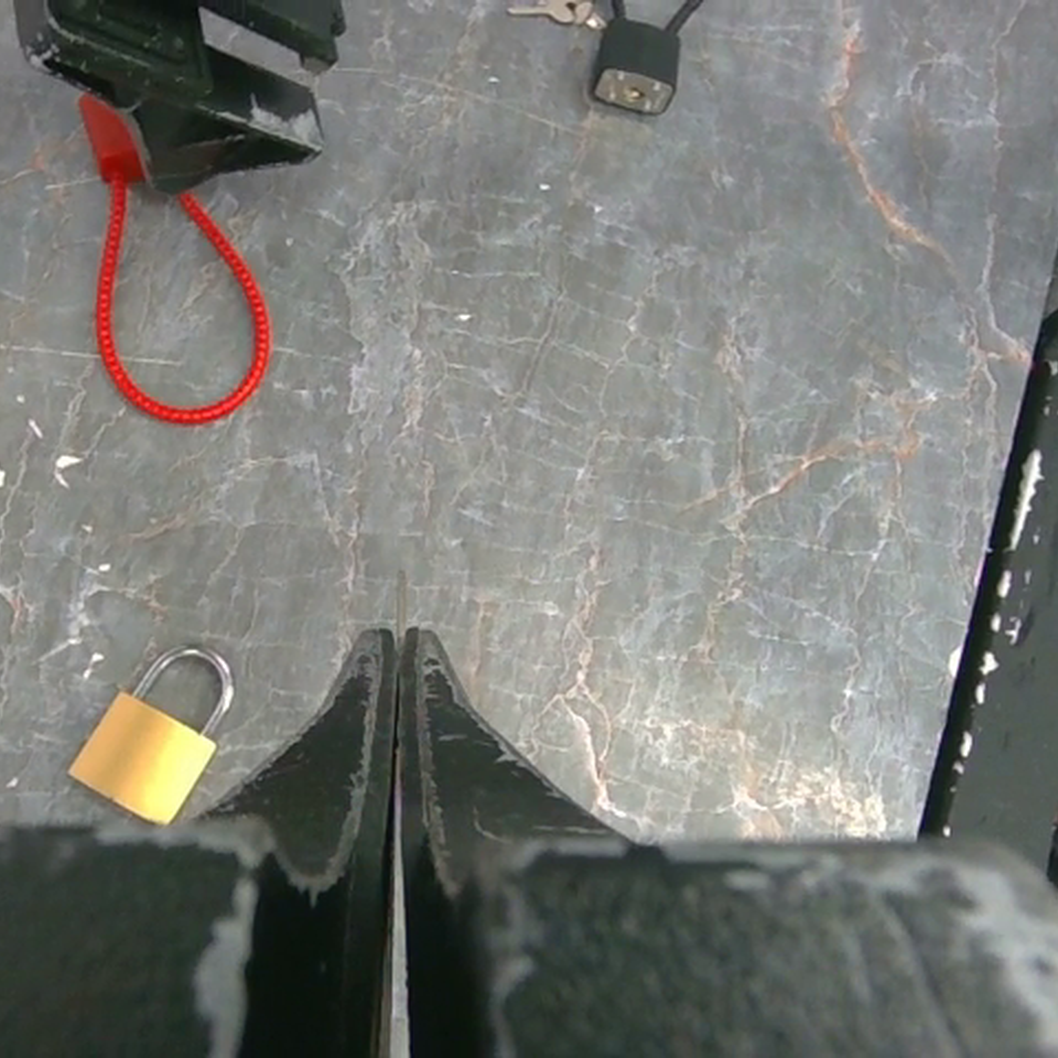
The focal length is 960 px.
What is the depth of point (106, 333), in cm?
35.0
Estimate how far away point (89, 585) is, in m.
0.329
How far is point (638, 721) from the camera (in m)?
0.335
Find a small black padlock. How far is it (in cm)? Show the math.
Location: (640, 49)
Edges: (597, 58), (677, 74)
Size in the image = sqrt((677 - 597)**2 + (74 - 58)**2) = 82 px
True size ~ 3.4 cm
Distance = focal length * true size / size in the image = 960 * 3.4 / 82 = 39.8 cm
